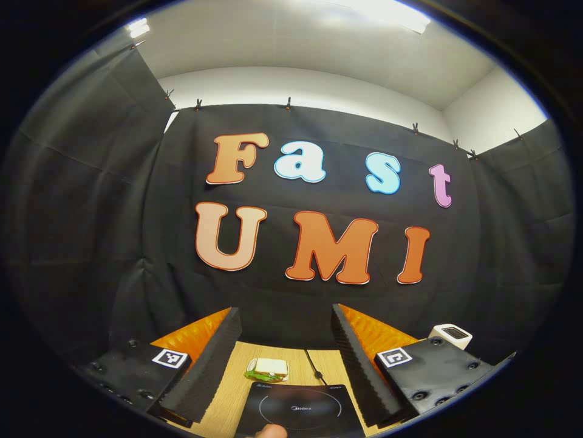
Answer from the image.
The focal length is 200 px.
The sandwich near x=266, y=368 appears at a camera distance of 43 cm.
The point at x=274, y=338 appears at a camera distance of 67 cm.
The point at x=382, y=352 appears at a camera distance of 7 cm.
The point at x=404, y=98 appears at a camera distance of 173 cm.
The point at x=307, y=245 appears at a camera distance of 72 cm.
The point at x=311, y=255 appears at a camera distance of 72 cm.
